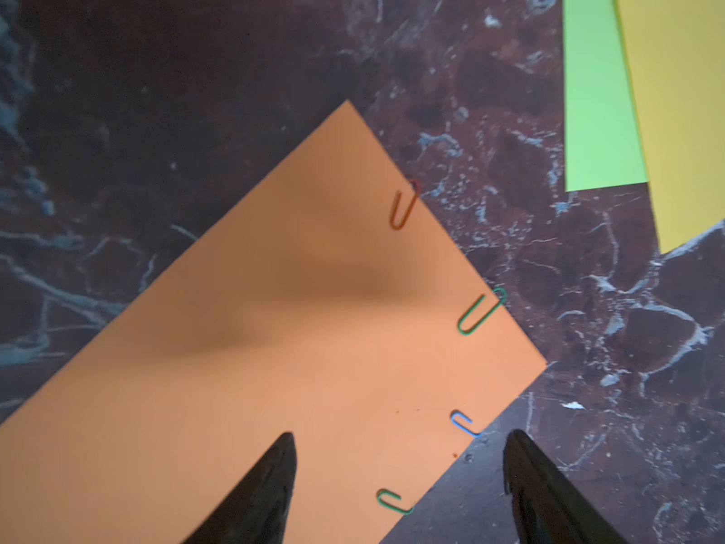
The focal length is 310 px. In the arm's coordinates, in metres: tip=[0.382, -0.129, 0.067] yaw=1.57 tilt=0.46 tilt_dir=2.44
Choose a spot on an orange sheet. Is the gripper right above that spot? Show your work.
Orange sheet: at (249, 352)
Going straight down, the gripper lands at: (371, 376)
Offset right in the image ≈ -0.050 m
Offset up in the image ≈ 0.016 m
Image right, in the arm's axes = (cos(yaw), sin(yaw)) = (cos(1.57), sin(1.57)) = (0.001, 1.000)
Image up, in the arm's axes = (-sin(yaw), cos(yaw)) = (-1.000, 0.001)
Move = offset right * image right + offset up * image up = -0.050 * (0.001, 1.000) + 0.016 * (-1.000, 0.001) = (-0.016, -0.050) m
New position = tip + move = (0.382, -0.129) + (-0.016, -0.050) = (0.366, -0.179) m
Length of the move = sqrt((-0.016)^2 + (-0.050)^2) = 0.052 m
Lined up (within 0.02 m)? 0.052 >= 0.02, so no
